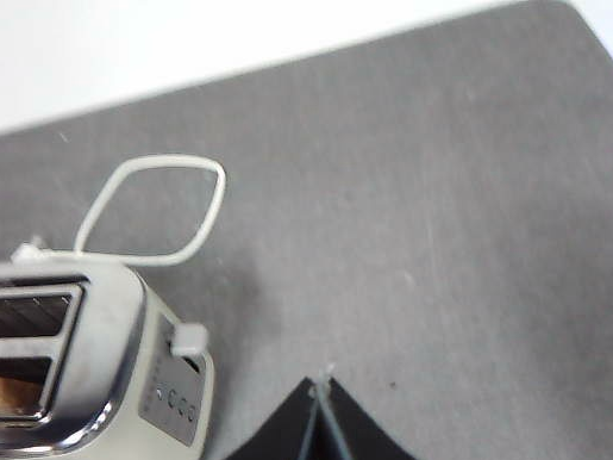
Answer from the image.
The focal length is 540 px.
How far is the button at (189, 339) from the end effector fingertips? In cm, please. 31.4 cm
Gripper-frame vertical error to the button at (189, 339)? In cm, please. down by 12.3 cm
